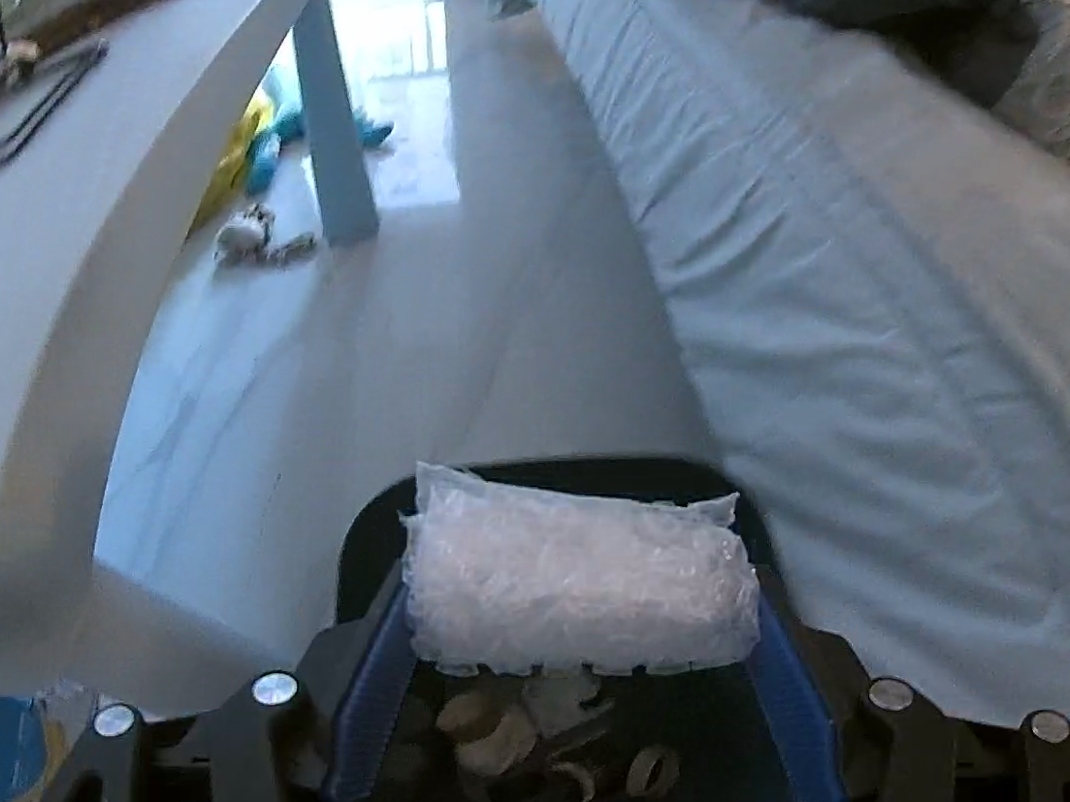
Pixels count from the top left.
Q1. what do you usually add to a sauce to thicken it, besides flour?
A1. cornstarch

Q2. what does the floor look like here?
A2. shiny white with faint grey veins

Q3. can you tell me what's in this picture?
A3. a gripper with blue pads holds a bundle of clear plastic wrap over a dark bin with some bits in it, on a shiny pale floor between a white piece of furniture and something covered in pale fabric.

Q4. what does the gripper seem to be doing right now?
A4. it's holding a bundle of clear plastic wrap over a black bin, probably to drop it in or having just lifted it out.

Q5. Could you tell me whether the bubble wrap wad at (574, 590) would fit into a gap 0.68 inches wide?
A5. no

